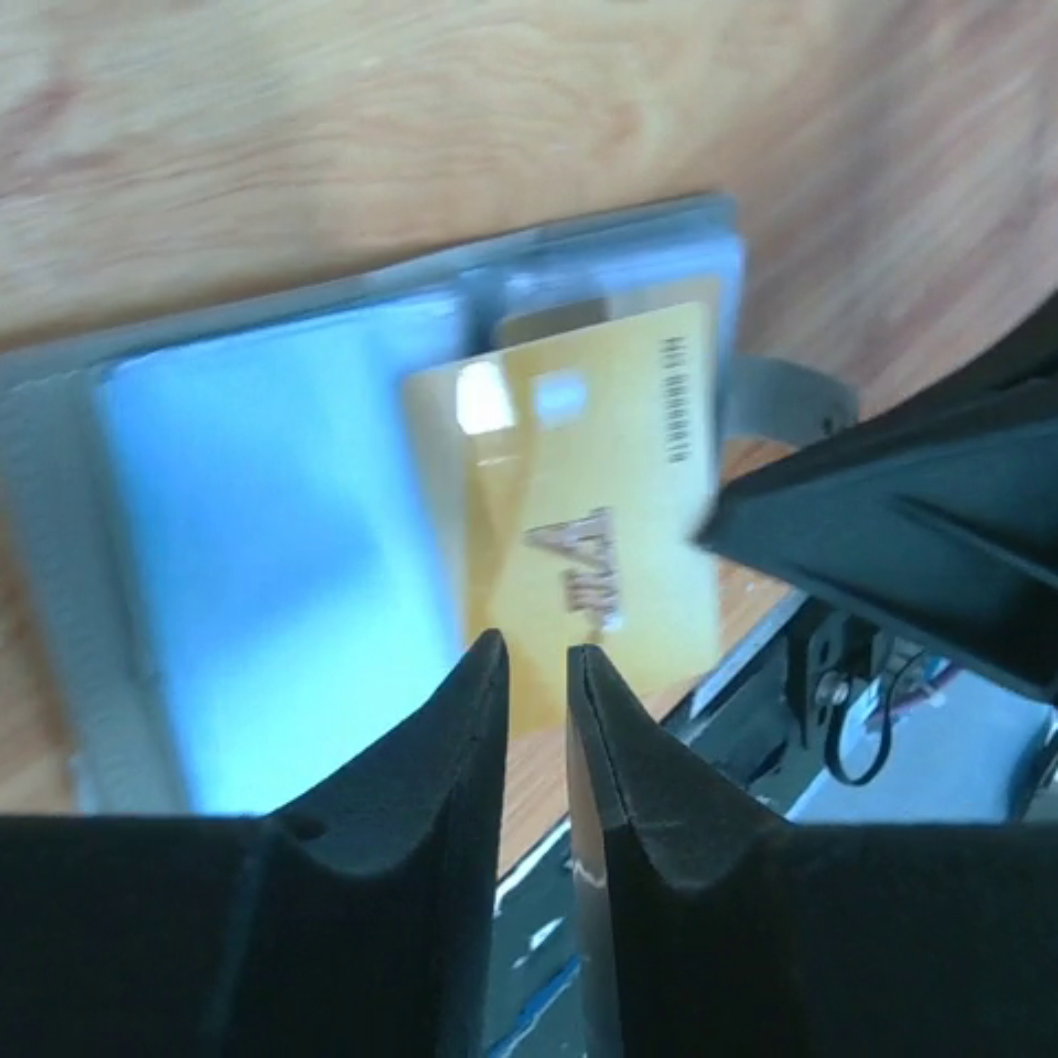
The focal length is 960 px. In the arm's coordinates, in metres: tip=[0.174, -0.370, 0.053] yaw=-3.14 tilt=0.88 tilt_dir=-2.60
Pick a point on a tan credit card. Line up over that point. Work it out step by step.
Tan credit card: pixel (560, 430)
Spot straight below the gripper: (401, 579)
Offset right in the picture ~ 0.032 m
Offset up in the picture ~ 0.023 m
Picture right, in the arm's axes = (cos(yaw), sin(yaw)) = (cos(-3.14), sin(-3.14)) = (-1.000, -0.002)
Picture up, in the arm's axes = (-sin(yaw), cos(yaw)) = (0.002, -1.000)
Move = offset right * picture right + offset up * picture up = 0.032 * (-1.000, -0.002) + 0.023 * (0.002, -1.000) = (-0.032, -0.023) m
Target = tip + move = (0.174, -0.370) + (-0.032, -0.023) = (0.142, -0.393) m
Length of the move = sqrt((-0.032)**2 + (-0.023)**2) = 0.039 m
Lined up before moving (within 0.02 m)? 0.039 >= 0.02, so no
